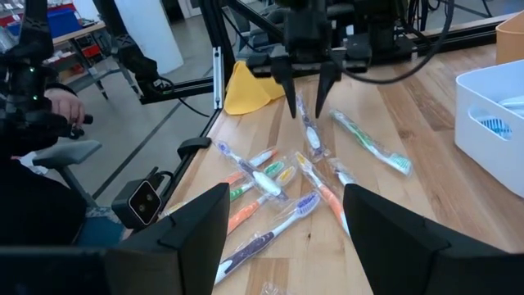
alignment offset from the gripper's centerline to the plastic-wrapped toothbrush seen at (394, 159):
14.6 cm to the right, 6.7 cm down.
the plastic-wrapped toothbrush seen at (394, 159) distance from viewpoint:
31.5 cm.
